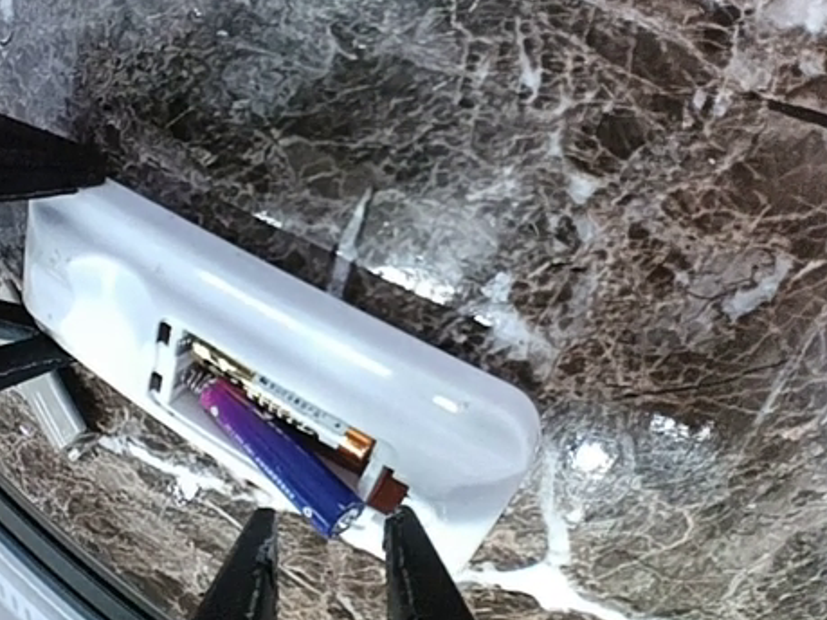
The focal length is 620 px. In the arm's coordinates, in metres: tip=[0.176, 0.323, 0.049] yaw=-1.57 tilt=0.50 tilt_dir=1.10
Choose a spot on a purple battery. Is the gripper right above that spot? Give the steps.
Purple battery: at (319, 496)
Where the gripper would land: (373, 475)
Offset right in the image ~ -0.008 m
Offset up in the image ~ -0.004 m
Image right, in the arm's axes = (cos(yaw), sin(yaw)) = (cos(-1.57), sin(-1.57)) = (0.001, -1.000)
Image up, in the arm's axes = (-sin(yaw), cos(yaw)) = (1.000, 0.001)
Move = offset right * image right + offset up * image up = -0.008 * (0.001, -1.000) + (-0.004) * (1.000, 0.001) = (-0.004, 0.008) m
New position = tip + move = (0.176, 0.323) + (-0.004, 0.008) = (0.172, 0.331) m
Length of the move = sqrt((-0.004)**2 + 0.008**2) = 0.009 m
Lined up (within 0.02 m)? 0.009 < 0.02, so yes
